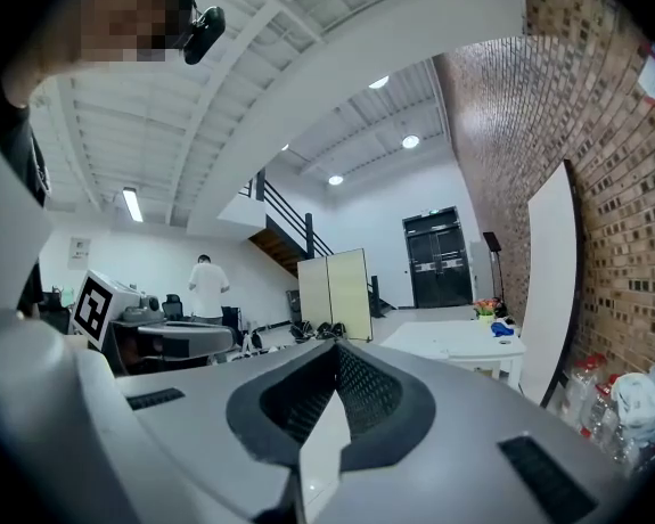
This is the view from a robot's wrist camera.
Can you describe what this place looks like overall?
It's a bright indoor space with white walls, a white beamed ceiling and a brick-patterned wall on the right. There's a staircase with a dark railing, a dark double door, and a person in a white top standing near some desks at the back. Part of a grey device with a black centre fills the foreground.
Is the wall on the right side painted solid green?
No, it's patterned like brick.
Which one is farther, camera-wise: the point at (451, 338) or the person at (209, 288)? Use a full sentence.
Of the pair the point at (451, 338) and the person at (209, 288), the one farther out is the person.
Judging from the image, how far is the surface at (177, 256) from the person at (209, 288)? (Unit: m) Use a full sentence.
The person at (209, 288) lies at a distance from the surface at (177, 256) of about 2.13 m.
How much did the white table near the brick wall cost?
I can't tell its price from the photo.
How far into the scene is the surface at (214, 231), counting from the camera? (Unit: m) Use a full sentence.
From the viewpoint of this photo, the surface at (214, 231) is 3.46 m away.
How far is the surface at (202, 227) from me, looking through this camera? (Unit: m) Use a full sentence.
The camera sees the surface at (202, 227) at a depth of 3.13 m.
